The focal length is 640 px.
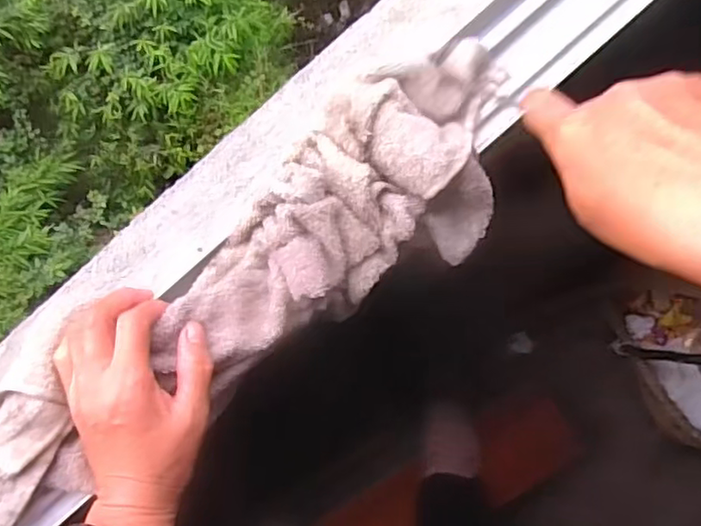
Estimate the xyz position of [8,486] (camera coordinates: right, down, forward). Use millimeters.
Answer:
(-216, 143, 372)

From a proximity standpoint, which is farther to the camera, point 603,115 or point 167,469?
point 167,469

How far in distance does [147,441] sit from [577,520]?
131.5 centimetres

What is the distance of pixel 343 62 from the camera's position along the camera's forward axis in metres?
0.47

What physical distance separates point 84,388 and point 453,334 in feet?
3.66

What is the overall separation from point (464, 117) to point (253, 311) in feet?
0.62

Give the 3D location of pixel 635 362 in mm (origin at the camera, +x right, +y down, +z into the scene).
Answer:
(575, 206, 1491)

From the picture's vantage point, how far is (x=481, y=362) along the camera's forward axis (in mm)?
1460

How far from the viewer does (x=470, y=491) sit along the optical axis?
3.633ft

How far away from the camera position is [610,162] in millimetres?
296

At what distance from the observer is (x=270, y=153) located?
0.46m

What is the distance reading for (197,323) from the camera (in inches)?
15.52

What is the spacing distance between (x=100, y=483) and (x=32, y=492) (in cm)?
4.8

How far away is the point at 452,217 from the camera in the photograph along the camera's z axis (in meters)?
0.44

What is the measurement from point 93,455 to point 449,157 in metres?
0.29

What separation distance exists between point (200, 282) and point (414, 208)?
14.6 centimetres

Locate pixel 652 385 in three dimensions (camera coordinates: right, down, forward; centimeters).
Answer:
(60.7, 25.1, 149.0)

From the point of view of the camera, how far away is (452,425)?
44.90 inches

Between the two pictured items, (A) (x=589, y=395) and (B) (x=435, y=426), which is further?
(A) (x=589, y=395)

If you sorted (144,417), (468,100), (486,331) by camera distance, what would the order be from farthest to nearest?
(486,331) → (468,100) → (144,417)

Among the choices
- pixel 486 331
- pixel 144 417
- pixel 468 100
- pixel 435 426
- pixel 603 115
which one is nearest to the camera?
pixel 603 115

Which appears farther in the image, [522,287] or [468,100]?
[522,287]

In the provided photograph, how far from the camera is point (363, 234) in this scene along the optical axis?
0.41 metres
